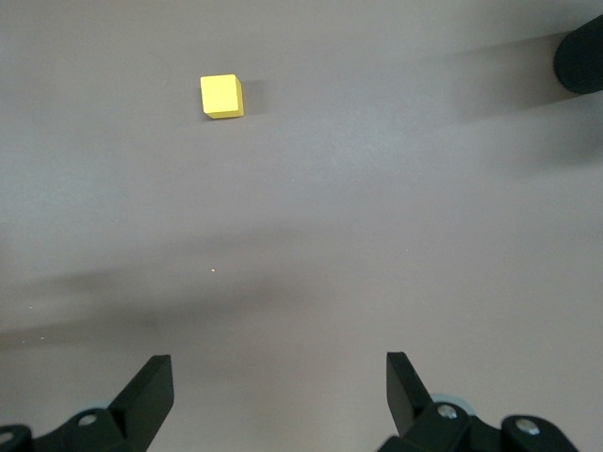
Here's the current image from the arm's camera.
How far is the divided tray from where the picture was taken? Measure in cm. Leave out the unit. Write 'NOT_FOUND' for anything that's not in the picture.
NOT_FOUND
Please tell me the depth of the block as seen from the camera. Measure in cm. Leave out the unit. Write 'NOT_FOUND' for anything that's not in the picture.
50.3
Distance from point (x=23, y=253) to point (x=239, y=308)? Measure in cm. Leave out the unit.
36.6
